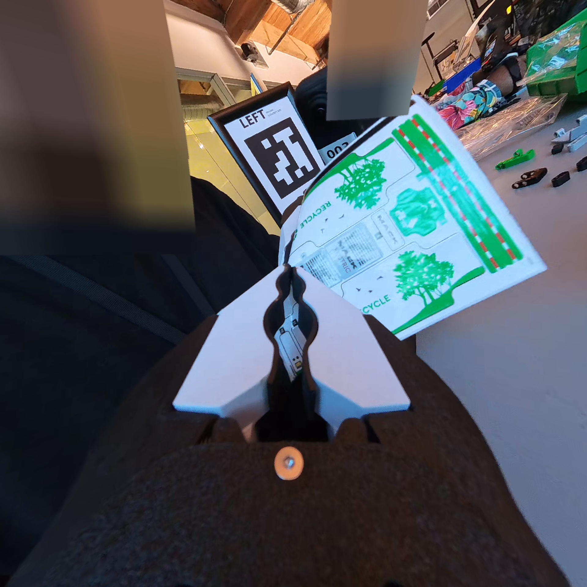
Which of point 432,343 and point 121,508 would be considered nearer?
point 121,508

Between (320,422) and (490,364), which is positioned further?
(320,422)

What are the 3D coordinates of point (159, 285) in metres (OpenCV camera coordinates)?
(-0.137, -0.008, 0.252)

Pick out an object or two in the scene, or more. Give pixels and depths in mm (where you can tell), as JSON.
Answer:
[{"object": "white sticker sheet", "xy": [413, 241], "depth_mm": 118}, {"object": "clear bag", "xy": [508, 127]}, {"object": "green bin", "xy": [559, 57], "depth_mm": 360}, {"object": "framed sign", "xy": [273, 152], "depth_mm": 590}]

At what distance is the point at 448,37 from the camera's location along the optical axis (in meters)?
4.779

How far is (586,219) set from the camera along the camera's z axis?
19.7 cm

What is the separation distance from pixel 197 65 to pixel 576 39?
3326 millimetres

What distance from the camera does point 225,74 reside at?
2.928 m

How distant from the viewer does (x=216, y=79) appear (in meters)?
2.766

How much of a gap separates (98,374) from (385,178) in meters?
0.246

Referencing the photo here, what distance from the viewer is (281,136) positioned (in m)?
0.601

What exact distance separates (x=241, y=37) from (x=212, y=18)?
372 mm

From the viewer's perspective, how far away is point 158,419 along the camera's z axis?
61 millimetres

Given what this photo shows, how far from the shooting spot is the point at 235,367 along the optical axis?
75mm

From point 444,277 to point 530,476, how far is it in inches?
3.66

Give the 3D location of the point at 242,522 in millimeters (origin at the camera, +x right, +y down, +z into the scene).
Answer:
(-9, 39, 42)

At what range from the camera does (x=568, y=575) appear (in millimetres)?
83

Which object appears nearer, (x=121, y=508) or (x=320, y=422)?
(x=121, y=508)
